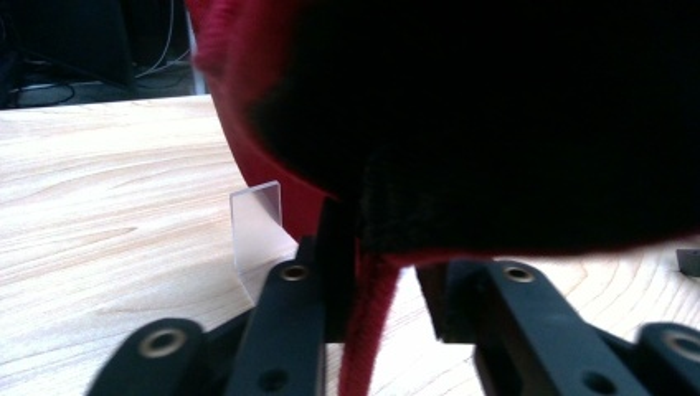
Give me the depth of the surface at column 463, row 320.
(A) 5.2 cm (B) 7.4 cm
B
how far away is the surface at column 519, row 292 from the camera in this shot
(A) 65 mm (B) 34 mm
A
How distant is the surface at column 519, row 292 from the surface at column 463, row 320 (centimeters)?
1.4 cm
